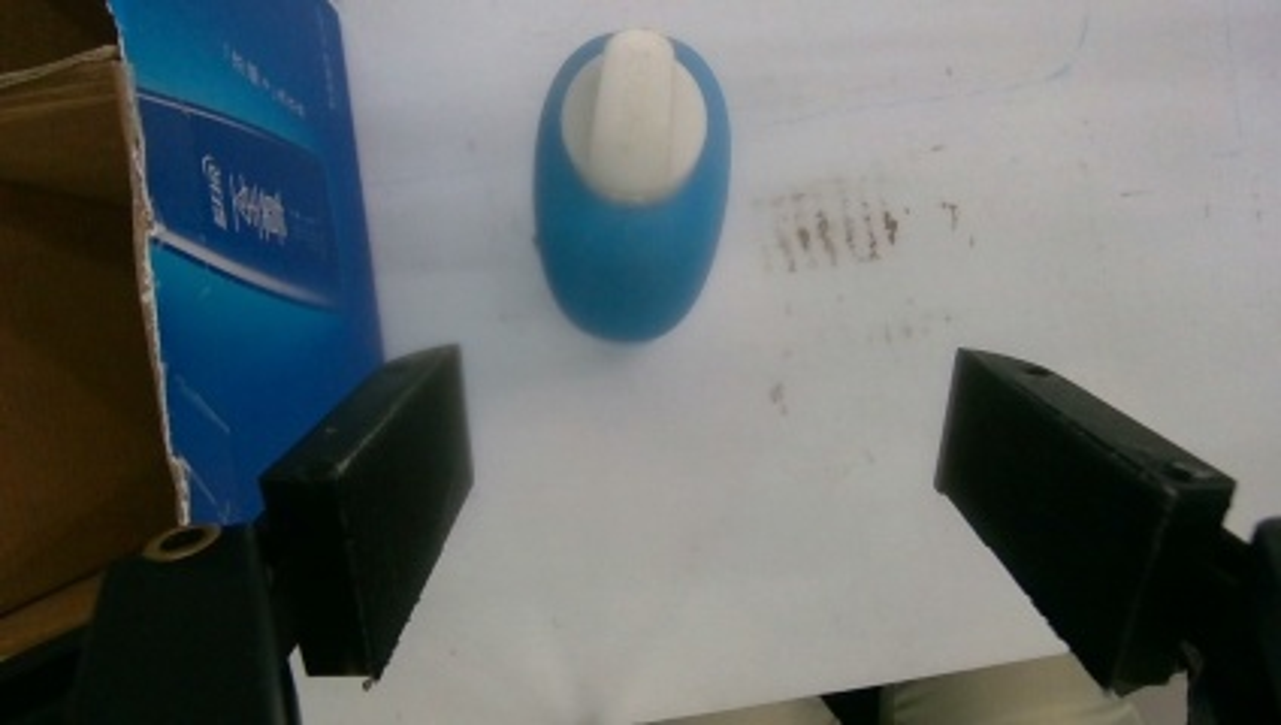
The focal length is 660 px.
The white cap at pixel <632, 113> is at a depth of 14.0 cm.
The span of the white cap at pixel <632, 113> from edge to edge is 3.1 cm.
